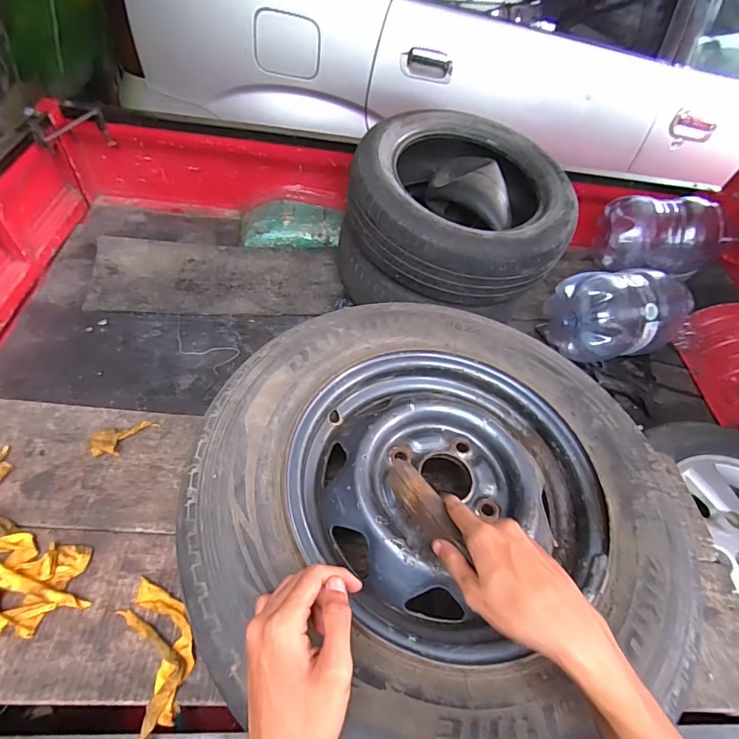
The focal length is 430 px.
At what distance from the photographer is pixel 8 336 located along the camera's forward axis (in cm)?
104.3

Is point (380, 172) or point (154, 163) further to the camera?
point (154, 163)

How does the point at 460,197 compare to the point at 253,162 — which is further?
the point at 253,162

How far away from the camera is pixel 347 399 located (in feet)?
1.79

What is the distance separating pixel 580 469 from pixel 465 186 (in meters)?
0.82

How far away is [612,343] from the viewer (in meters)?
1.09

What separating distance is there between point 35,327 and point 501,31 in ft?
5.51

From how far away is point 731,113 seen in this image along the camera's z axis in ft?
4.74

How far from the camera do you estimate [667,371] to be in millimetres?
1237

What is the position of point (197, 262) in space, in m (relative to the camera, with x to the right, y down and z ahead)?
(-0.504, -0.312, 1.260)

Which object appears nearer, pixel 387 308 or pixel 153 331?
pixel 387 308

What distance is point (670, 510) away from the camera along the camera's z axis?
18.21 inches

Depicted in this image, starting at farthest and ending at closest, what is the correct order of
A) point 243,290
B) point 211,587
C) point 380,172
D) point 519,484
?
point 243,290 > point 380,172 > point 519,484 > point 211,587

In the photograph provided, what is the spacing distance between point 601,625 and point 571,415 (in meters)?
0.29

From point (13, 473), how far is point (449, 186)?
3.492 feet

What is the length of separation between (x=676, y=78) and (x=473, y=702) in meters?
1.92

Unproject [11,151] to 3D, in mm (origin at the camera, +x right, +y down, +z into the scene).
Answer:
(-867, -526, 1050)

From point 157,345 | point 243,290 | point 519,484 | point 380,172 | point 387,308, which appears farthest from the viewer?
point 243,290

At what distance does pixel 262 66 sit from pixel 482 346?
51.81 inches

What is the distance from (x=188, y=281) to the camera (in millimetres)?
1227

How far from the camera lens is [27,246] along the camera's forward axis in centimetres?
113.7

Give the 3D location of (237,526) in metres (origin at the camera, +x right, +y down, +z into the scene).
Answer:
(-0.123, 0.145, 0.395)

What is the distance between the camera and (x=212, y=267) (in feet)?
4.14
